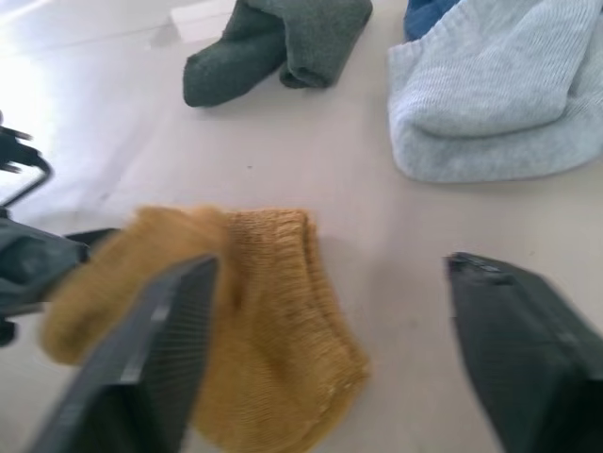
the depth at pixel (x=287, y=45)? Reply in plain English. Maybe 0.210 m.
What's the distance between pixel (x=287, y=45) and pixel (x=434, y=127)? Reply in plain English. Close to 0.100 m.
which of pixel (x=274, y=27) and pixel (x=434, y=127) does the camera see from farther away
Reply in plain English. It would be pixel (x=274, y=27).
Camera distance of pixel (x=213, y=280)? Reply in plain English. Depth: 0.106 m.
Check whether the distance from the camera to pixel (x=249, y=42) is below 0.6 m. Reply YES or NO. YES
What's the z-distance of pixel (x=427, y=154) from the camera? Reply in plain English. Pixel (x=427, y=154) sits about 0.170 m away.
